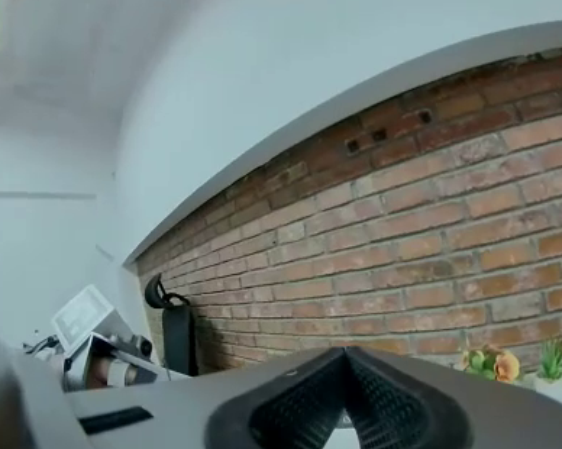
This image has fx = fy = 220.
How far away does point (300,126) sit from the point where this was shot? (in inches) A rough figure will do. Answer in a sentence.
The estimated depth of point (300,126) from the camera is 22 inches.

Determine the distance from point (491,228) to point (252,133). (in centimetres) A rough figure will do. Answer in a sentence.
The straight-line distance between point (491,228) and point (252,133) is 65 centimetres.

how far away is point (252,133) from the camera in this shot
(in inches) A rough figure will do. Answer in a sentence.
The range from the camera to point (252,133) is 24 inches.

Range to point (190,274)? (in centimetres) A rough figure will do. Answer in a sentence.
The camera sees point (190,274) at a depth of 123 centimetres.

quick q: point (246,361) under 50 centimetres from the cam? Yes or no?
No.

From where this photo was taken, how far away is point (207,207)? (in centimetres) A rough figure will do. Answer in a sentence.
The camera sees point (207,207) at a depth of 107 centimetres.

